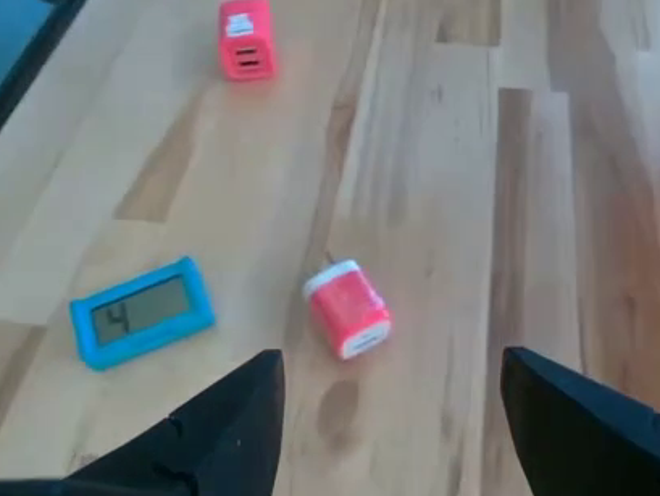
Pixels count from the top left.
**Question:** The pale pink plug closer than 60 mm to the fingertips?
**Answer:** No.

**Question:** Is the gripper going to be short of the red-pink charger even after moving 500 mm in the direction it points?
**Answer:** No.

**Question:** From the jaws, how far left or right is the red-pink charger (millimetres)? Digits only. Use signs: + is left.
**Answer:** +78

